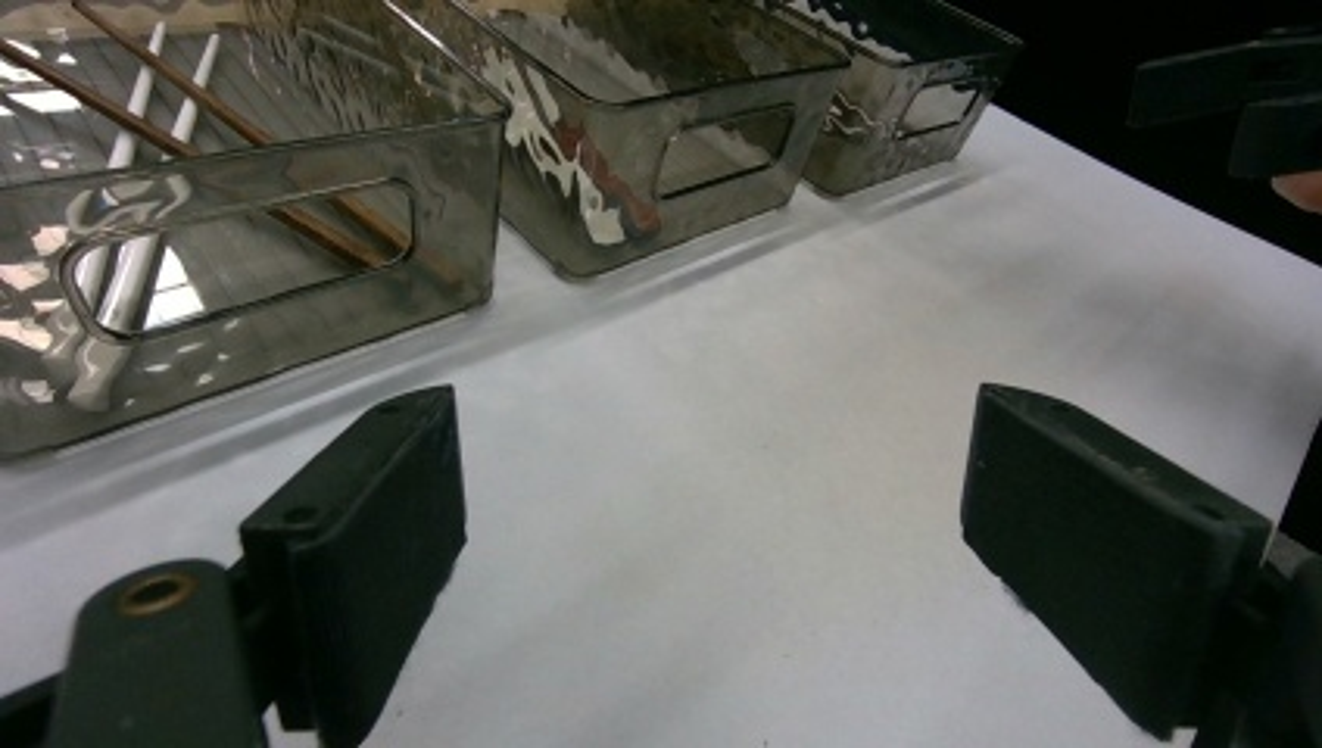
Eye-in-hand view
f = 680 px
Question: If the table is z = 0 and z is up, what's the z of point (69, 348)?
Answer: It's 3.4 cm up.

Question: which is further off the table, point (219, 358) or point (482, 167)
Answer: Point (482, 167) is higher.

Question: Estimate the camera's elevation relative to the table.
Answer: The camera is at 17.2 cm.

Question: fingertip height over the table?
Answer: I'd estimate 9.1 cm.

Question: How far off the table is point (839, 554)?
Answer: Its height is 0.0 cm.

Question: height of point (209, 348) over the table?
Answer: Its height is 2.1 cm.

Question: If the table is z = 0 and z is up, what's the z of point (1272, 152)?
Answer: It's 11.5 cm up.

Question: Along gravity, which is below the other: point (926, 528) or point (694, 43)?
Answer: Point (926, 528) is lower.

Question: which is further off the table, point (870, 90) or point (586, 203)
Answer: It's point (870, 90).

